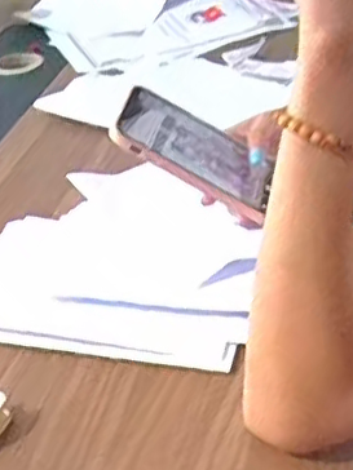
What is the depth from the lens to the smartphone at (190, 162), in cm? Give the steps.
Opposite edges: (120, 111), (268, 196)
True size across the line of sight ~ 14.0 cm
Size in the image = sqrt((268 - 120)**2 + (196 - 111)**2) = 171 px
Focal length ~ 790 px
Distance = focal length * true size / size in the image = 790 * 14.0 / 171 = 64.7 cm
